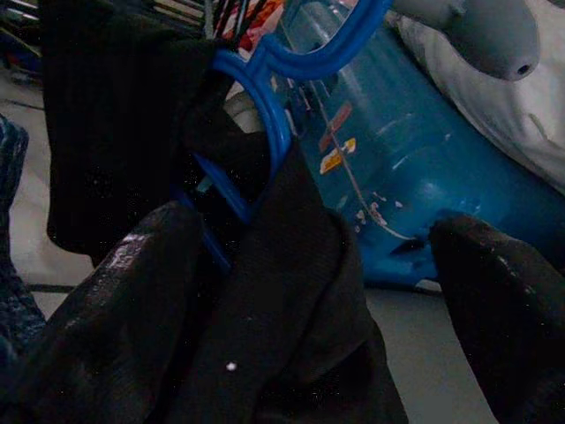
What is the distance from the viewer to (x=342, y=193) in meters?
0.45

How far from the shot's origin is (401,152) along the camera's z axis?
0.39 meters

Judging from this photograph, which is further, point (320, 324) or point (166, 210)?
point (320, 324)

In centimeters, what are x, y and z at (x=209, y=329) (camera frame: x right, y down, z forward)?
(-2.5, 4.2, 12.1)

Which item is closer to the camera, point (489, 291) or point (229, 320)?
point (489, 291)

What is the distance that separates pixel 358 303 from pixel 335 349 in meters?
0.02

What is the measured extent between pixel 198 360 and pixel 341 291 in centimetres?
5.4

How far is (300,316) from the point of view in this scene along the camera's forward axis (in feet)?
0.41

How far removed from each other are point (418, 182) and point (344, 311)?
10.56 inches

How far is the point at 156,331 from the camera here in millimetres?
71

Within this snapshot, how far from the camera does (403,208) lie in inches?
14.55

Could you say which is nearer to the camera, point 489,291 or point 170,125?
point 489,291

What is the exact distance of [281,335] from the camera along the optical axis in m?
0.12

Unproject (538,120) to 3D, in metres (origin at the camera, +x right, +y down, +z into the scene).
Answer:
(0.293, -0.100, 0.408)

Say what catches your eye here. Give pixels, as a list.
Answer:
- black garment (133, 115)

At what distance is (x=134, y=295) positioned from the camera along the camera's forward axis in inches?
2.51

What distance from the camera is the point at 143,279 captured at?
0.07m

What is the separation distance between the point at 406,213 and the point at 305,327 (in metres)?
0.28
